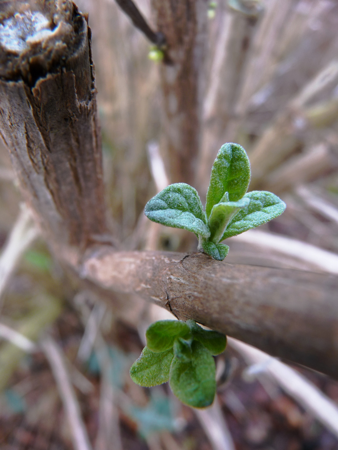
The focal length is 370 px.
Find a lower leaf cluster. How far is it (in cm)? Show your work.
Location: (180, 360)
Opposite edges: (146, 341), (215, 380)
Apparent size = √((215 - 146)² + (380 - 341)²) = 79 px
Real size ≈ 1.4 cm
Distance from the camera = focal length × real size / apparent size = 370 × 1.4 / 79 = 6.6 cm
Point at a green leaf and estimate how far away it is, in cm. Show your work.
Location: (228, 176)
Opposite edges: (208, 217), (240, 145)
Apparent size = √((240 - 208)² + (217 - 145)²) = 79 px
Real size ≈ 1.6 cm
Distance from the camera = focal length × real size / apparent size = 370 × 1.6 / 79 = 7.5 cm
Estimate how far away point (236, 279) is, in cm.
6.0
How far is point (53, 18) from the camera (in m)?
0.06
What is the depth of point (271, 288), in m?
0.06
